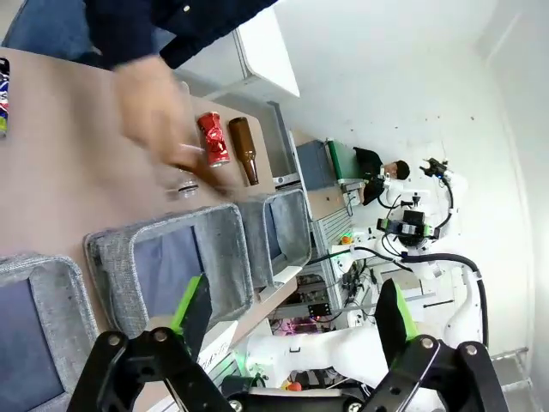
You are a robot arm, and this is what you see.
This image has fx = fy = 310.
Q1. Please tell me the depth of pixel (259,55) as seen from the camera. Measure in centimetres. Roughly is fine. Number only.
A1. 130

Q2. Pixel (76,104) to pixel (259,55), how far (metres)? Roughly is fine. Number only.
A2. 1.06

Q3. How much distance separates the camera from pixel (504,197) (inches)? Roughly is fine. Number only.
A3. 117

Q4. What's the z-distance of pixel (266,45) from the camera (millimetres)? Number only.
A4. 1432

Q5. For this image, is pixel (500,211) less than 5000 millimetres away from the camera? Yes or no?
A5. yes

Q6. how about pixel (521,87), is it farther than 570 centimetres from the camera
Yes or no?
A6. no

